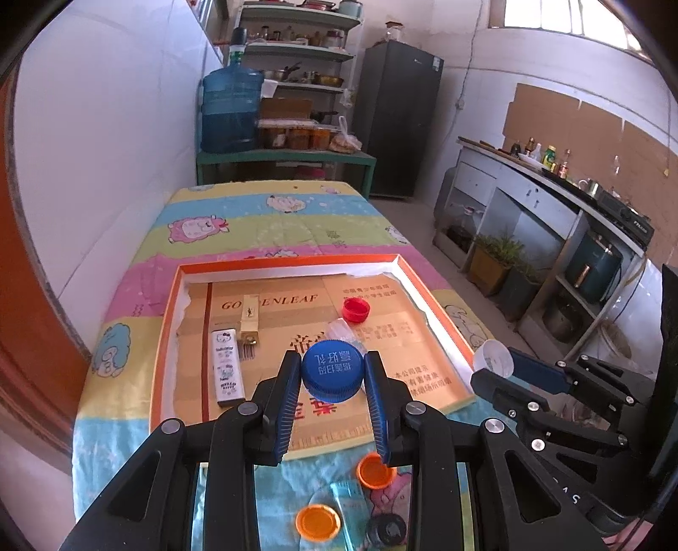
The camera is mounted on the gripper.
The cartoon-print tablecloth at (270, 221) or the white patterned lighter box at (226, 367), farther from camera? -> the cartoon-print tablecloth
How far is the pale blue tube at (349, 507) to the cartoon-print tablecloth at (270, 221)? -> 453 millimetres
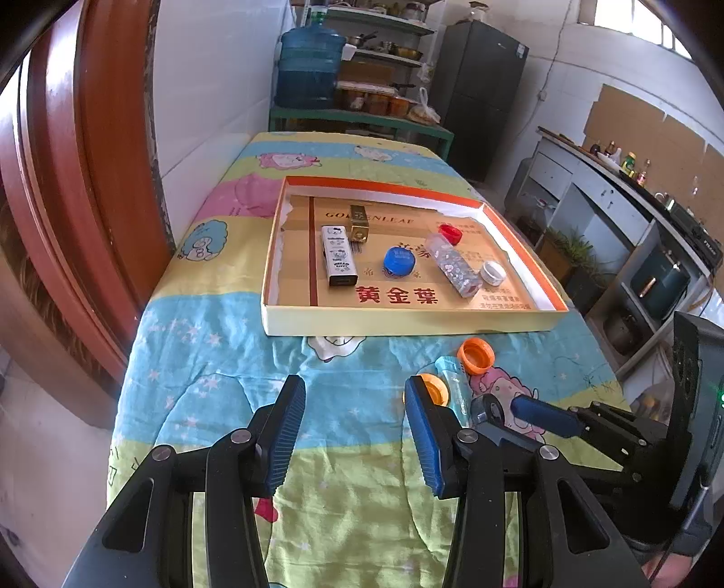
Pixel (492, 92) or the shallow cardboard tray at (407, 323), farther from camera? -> pixel (492, 92)
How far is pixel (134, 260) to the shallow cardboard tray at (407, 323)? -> 236 millimetres
